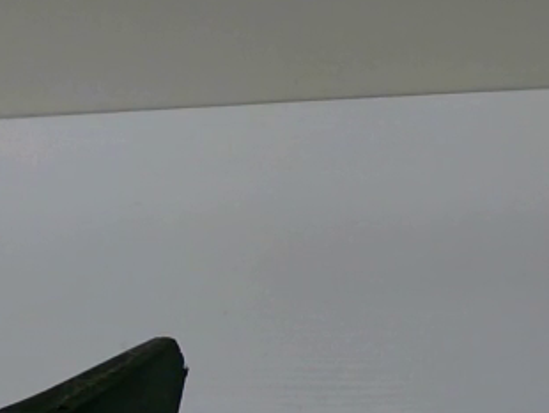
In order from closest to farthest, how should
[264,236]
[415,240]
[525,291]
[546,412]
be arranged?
[546,412]
[525,291]
[415,240]
[264,236]

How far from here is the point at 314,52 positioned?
43.5cm

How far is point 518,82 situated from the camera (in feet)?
1.406

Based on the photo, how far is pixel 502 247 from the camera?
15.73 inches

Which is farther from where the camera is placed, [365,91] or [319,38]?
[365,91]

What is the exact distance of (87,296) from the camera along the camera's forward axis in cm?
48.0

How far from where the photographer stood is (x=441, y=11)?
0.381 meters

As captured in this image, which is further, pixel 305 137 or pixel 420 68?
pixel 305 137

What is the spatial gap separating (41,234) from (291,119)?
0.621ft

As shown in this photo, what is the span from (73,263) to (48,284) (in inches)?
0.84

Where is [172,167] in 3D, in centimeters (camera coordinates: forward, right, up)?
(50.0, -6.7, 2.6)

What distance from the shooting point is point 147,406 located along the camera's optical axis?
0.134 m

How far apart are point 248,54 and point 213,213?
10.5cm

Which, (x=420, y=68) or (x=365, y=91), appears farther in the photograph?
(x=365, y=91)

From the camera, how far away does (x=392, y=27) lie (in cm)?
40.1

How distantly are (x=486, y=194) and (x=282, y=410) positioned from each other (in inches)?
7.05

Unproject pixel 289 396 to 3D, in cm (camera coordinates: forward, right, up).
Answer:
(40.6, 0.9, -11.1)

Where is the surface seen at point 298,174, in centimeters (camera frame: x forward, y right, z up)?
(46.6, 1.7, 2.1)

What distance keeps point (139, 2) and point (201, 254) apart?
0.154 m

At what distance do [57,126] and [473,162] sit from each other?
30.5cm

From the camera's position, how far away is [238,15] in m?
0.415

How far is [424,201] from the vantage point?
1.406ft

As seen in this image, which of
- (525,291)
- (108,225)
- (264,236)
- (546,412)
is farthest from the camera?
(108,225)
